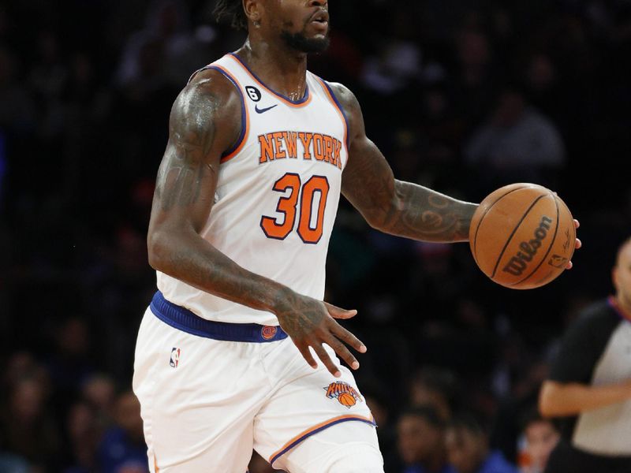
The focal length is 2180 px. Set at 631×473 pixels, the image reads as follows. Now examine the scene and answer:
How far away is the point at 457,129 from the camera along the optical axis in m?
21.6

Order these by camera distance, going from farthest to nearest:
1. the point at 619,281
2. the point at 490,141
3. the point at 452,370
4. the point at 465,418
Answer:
1. the point at 490,141
2. the point at 452,370
3. the point at 465,418
4. the point at 619,281

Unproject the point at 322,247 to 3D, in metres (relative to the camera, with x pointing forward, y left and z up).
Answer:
(8.91, -0.03, -0.04)

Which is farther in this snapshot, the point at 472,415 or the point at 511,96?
the point at 511,96

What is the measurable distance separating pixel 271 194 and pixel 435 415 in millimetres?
6812

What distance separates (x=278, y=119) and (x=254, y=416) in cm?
120

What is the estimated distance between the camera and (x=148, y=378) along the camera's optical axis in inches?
346

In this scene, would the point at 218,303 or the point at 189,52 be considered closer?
the point at 218,303

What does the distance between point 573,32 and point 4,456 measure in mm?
7768

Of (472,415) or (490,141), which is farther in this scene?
(490,141)

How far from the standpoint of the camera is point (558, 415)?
11828 mm

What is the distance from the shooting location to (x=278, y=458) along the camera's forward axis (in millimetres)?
8477

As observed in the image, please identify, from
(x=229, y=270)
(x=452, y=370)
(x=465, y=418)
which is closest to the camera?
(x=229, y=270)

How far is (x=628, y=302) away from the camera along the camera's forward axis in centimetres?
1173

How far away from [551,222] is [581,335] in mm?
2919

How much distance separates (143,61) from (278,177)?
14.3 metres

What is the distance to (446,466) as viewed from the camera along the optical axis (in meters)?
14.7

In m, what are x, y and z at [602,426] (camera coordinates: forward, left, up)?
(11.93, -1.58, -1.04)

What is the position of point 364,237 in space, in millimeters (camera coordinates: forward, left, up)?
(20344, -461, -11)

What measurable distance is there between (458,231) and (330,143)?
111 cm

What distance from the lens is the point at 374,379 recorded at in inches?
685

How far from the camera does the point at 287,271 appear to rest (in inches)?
342

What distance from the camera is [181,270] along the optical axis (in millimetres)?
7797
